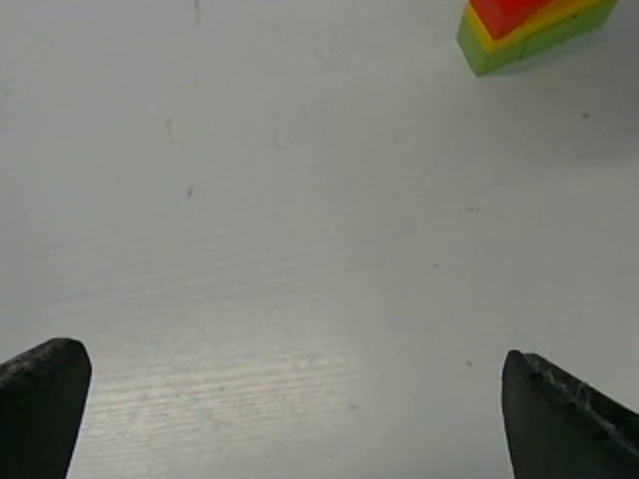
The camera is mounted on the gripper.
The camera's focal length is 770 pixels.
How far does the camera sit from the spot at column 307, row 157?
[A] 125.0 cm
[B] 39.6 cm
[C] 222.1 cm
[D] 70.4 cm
[B]

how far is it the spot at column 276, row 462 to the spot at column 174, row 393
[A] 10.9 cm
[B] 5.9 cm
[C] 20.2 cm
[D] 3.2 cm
[B]

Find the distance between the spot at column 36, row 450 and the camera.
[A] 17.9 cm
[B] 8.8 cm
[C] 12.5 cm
[C]

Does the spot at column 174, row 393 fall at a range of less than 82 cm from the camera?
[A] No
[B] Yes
[B]

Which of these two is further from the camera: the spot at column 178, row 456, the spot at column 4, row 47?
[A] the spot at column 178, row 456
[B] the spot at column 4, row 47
[B]

